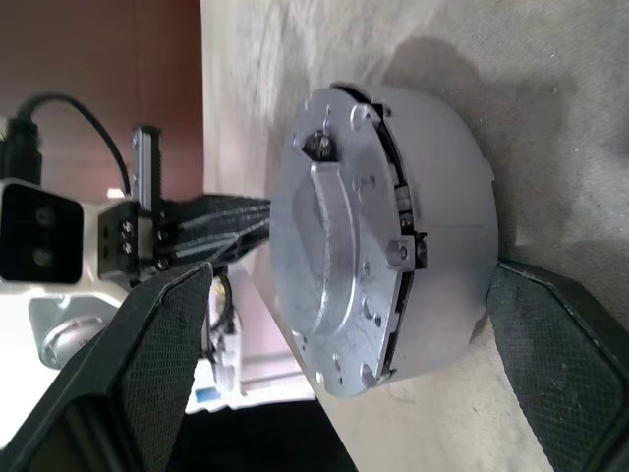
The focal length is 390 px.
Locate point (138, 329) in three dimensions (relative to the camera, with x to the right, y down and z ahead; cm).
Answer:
(-2.8, 1.6, 6.4)

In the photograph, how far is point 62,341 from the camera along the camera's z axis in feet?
0.839

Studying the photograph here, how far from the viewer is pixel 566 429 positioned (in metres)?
0.067

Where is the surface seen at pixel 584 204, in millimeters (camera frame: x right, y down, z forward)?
(55, -6, 76)

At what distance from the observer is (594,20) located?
2.81 inches

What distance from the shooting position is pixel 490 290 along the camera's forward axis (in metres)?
0.090

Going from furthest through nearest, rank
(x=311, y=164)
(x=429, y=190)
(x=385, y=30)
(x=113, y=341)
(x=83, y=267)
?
(x=83, y=267), (x=385, y=30), (x=311, y=164), (x=429, y=190), (x=113, y=341)

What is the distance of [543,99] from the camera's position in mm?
81

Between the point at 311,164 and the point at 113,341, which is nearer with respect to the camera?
the point at 113,341

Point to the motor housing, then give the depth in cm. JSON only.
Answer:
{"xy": [442, 226], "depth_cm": 8.2}

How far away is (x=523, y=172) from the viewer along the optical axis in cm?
8.8

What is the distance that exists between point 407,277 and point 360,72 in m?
0.095

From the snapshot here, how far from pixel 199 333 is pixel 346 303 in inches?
1.47

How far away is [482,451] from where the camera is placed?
0.338ft

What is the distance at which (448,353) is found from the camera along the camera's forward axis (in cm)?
9.5

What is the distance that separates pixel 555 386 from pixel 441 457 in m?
0.063

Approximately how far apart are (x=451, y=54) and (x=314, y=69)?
3.71 inches

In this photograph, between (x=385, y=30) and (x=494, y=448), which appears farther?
(x=385, y=30)
